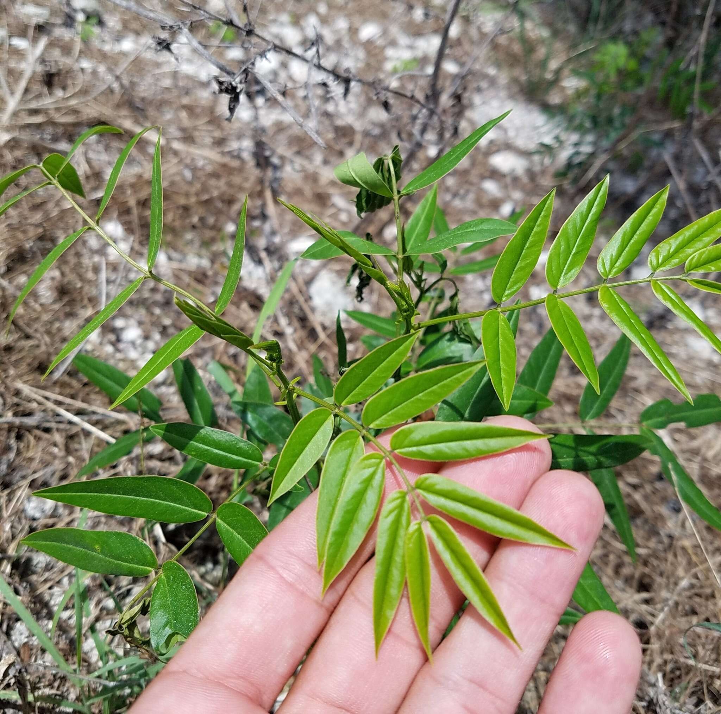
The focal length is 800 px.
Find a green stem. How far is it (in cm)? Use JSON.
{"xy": [543, 299], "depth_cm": 19.9}
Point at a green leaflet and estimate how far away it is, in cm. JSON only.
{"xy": [136, 498], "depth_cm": 20.8}
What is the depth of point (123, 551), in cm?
21.0
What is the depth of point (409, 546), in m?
0.19
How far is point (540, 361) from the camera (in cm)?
26.4
